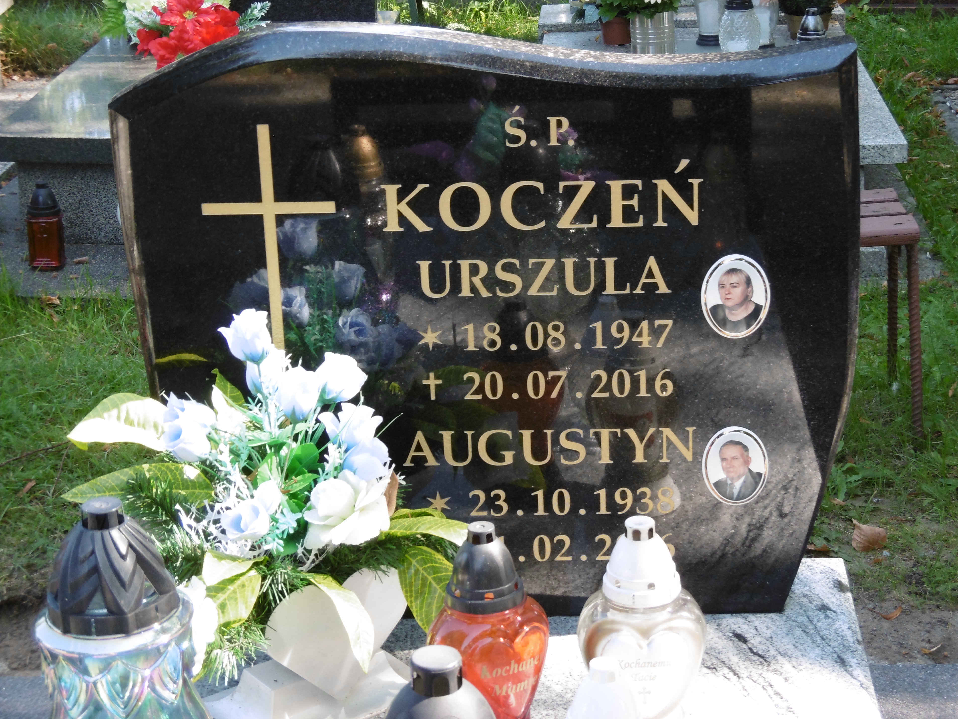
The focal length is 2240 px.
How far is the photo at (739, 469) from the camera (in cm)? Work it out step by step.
Edges: (734, 426), (734, 504)
Actual size ≈ 10.2 cm
Size in pixels = 504 − 426 = 78 px
Distance = focal length × actual size ÷ size in pixels = 2240 × 10.2 ÷ 78 = 292.9 cm
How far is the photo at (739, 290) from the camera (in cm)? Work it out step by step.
Edges: (735, 254), (735, 338)
Actual size ≈ 9.8 cm
Size in pixels = 338 − 254 = 84 px
Distance = focal length × actual size ÷ size in pixels = 2240 × 9.8 ÷ 84 = 261.3 cm
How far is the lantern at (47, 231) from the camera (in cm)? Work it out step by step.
Edges: (41, 180), (48, 270)
Actual size ≈ 23.0 cm
Size in pixels = √((48 − 41)² + (270 − 180)²) = 90 px
Distance = focal length × actual size ÷ size in pixels = 2240 × 23.0 ÷ 90 = 572.4 cm
